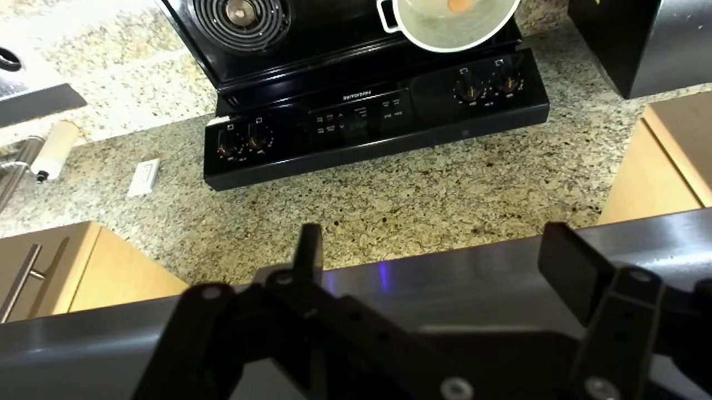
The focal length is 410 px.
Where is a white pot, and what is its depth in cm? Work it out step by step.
Position in the image: (443, 31)
Edges: (382, 26), (502, 26)
Size in the image = 502 − 382 = 120 px
Real size ≈ 24.7 cm
Distance from the camera = focal length × real size ÷ size in the image = 410 × 24.7 ÷ 120 = 84.4 cm
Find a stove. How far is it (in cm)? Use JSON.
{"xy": [337, 96], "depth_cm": 94.7}
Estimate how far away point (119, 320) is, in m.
0.332
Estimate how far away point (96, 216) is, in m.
1.058
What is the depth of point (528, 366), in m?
0.086
